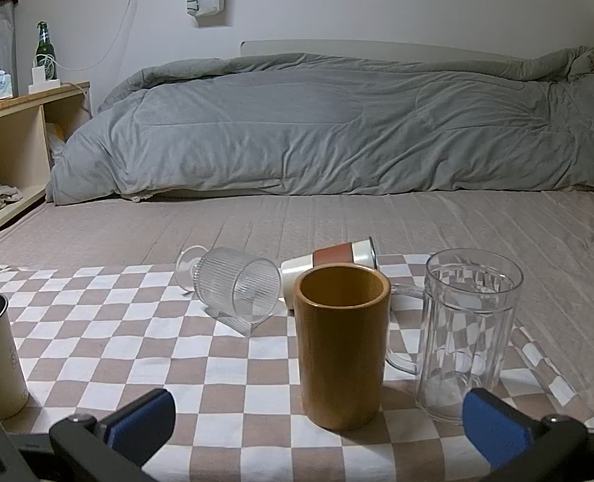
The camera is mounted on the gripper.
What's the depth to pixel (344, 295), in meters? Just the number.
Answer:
0.344
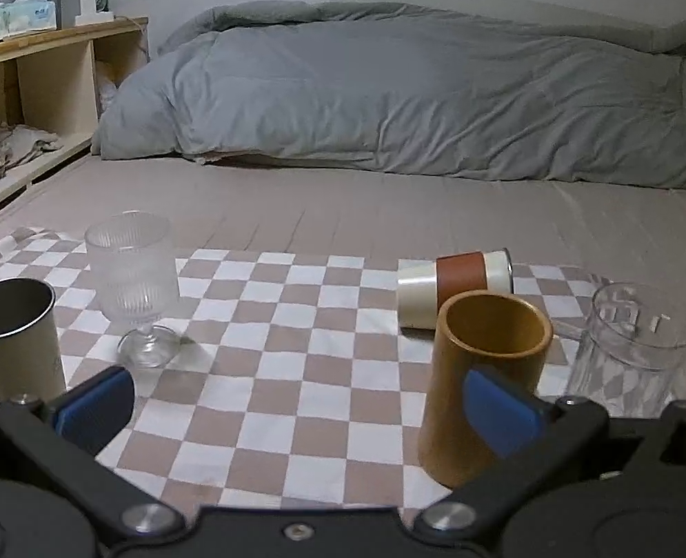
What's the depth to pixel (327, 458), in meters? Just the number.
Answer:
0.343
